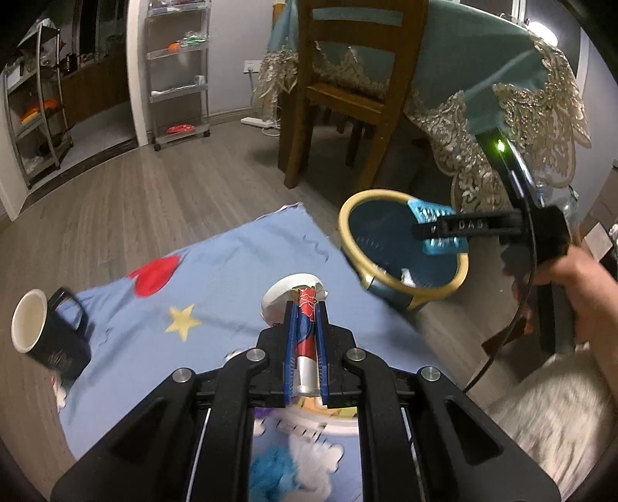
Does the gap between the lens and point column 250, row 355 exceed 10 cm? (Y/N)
N
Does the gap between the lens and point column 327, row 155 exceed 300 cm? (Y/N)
N
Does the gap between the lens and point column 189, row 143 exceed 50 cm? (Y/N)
Y
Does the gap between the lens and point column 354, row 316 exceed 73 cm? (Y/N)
N
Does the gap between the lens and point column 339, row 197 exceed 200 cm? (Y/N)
N
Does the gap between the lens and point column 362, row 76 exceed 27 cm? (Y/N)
Y
